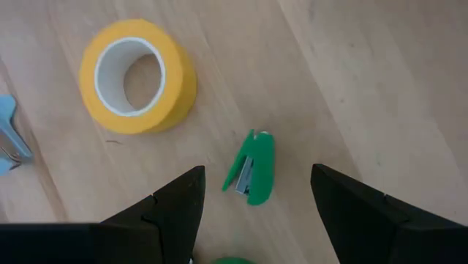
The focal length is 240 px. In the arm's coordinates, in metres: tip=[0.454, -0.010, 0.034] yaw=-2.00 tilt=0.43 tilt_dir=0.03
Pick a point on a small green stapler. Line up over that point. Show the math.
Small green stapler: at (251, 168)
Where the gripper would land: (261, 169)
Offset right in the picture ≈ -0.005 m
Offset up in the picture ≈ 0.000 m
Picture right, in the arm's axes = (cos(yaw), sin(yaw)) = (cos(-2.00), sin(-2.00)) = (-0.416, -0.909)
Picture up, in the arm's axes = (-sin(yaw), cos(yaw)) = (0.909, -0.416)
Move = offset right * picture right + offset up * picture up = -0.005 * (-0.416, -0.909) + 0.000 * (0.909, -0.416) = (0.002, 0.005) m
Goal = tip + move = (0.454, -0.010) + (0.002, 0.005) = (0.456, -0.005) m
Length of the move = sqrt(0.002^2 + 0.005^2) = 0.005 m
Lined up already (within 0.02 m)? 0.005 < 0.02, so yes
